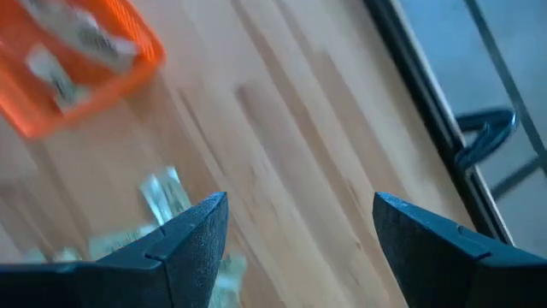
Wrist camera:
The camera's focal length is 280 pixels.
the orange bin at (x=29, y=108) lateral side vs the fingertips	left
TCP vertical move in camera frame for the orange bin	up
